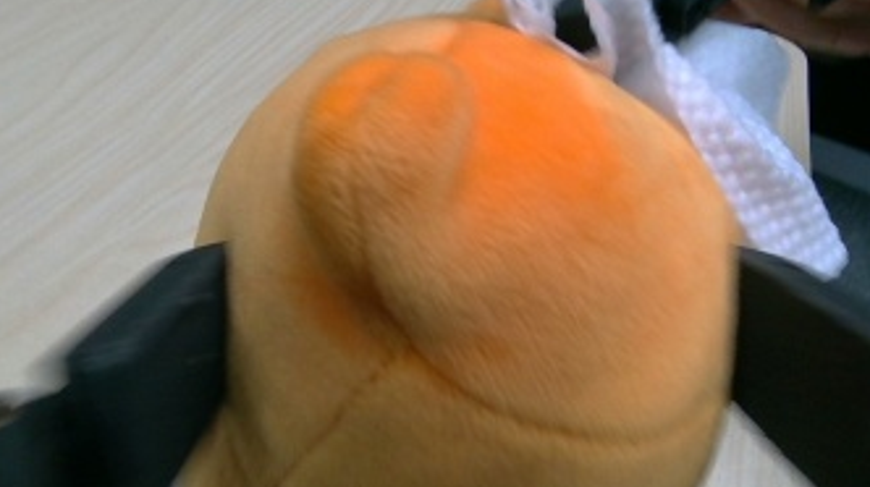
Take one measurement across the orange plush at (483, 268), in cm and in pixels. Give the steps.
Physical size ≈ 7.1 cm
Edges: (229, 268), (735, 268)
Apparent size = 735 - 229 = 506 px
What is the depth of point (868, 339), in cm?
6.3
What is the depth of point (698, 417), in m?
0.073
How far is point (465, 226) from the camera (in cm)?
6.6
